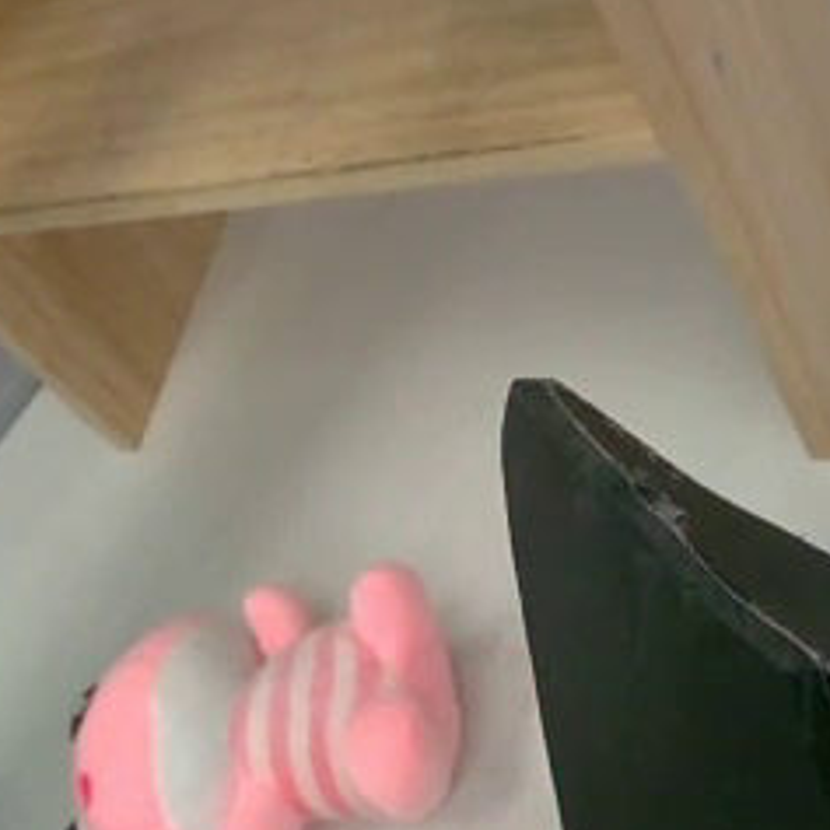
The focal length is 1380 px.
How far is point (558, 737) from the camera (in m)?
0.12
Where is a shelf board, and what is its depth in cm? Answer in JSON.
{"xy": [362, 29], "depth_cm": 56.4}
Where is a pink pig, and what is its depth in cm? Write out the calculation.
Location: (229, 733)
Opposite edges: (78, 799), (453, 674)
Size in the image = √((453 − 78)² + (799 − 674)²) = 395 px
Real size ≈ 16.5 cm
Distance from the camera = focal length × real size / size in the image = 1380 × 16.5 / 395 = 57.6 cm
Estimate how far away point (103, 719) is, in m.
0.58
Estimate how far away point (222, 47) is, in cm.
61.1
